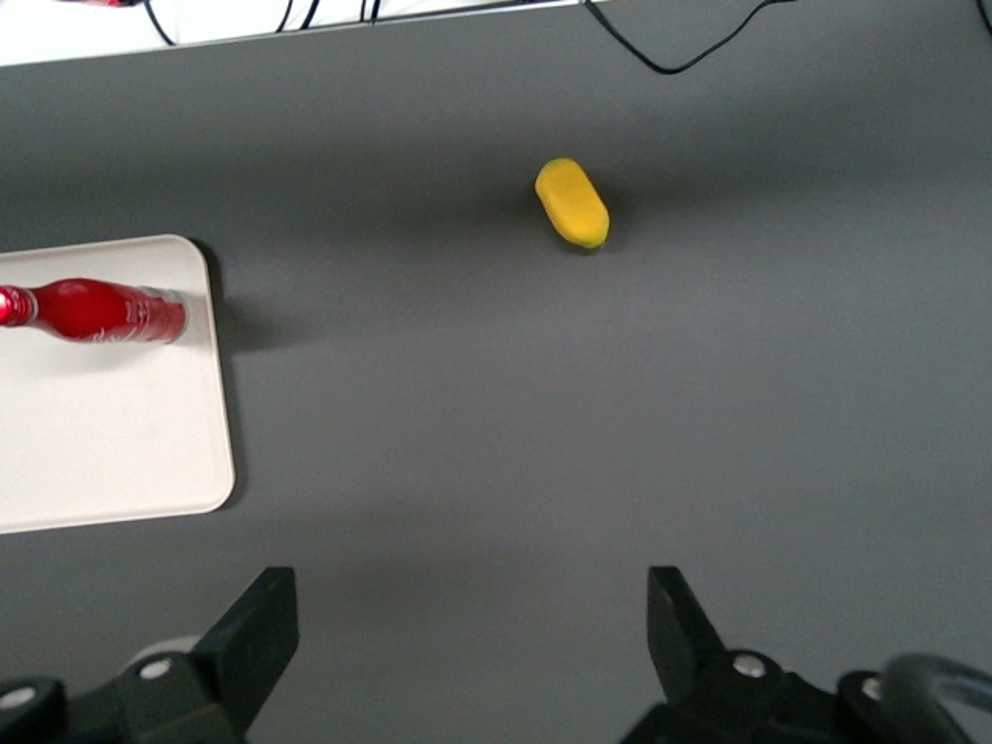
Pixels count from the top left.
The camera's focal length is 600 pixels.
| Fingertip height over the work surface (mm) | 418 |
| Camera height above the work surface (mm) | 570 |
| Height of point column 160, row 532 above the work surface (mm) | 0 |
